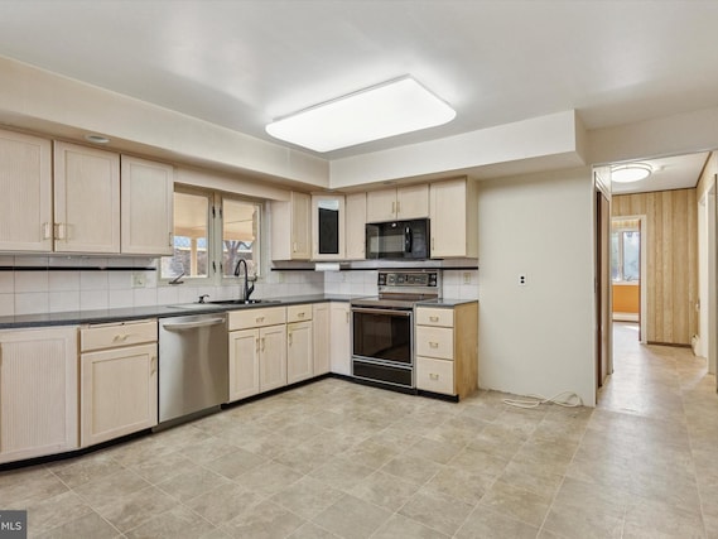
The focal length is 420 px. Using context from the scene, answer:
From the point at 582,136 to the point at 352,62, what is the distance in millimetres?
2043

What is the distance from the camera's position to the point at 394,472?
7.94 ft

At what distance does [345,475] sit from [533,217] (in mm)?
2714

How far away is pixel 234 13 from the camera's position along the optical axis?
72.2 inches

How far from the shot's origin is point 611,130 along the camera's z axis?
11.3 ft

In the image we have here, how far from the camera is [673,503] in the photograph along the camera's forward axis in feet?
7.05

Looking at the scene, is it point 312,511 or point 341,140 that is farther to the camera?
point 341,140

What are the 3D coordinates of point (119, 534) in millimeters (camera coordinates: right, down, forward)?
(-1070, 1182, 1816)

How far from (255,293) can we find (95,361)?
187cm

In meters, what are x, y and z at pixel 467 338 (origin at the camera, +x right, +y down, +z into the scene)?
(1.00, 0.65, 3.92)

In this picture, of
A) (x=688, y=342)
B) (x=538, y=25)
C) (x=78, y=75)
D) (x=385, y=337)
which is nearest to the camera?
(x=538, y=25)

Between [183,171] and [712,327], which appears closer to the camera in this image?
[183,171]

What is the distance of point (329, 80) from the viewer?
2478mm

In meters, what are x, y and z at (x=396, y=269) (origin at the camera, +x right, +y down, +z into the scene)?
(0.40, 0.00, 4.52)

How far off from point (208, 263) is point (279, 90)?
1.93 m

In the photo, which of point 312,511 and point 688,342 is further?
point 688,342

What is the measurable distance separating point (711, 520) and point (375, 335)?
2633 millimetres

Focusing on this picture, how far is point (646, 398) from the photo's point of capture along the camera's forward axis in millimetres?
3841

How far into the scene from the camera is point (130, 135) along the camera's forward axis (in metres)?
2.68

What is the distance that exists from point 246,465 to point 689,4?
10.5 feet

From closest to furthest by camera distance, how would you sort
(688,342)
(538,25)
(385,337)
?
1. (538,25)
2. (385,337)
3. (688,342)

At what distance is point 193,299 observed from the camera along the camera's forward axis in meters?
3.74

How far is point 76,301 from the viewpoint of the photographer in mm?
2951
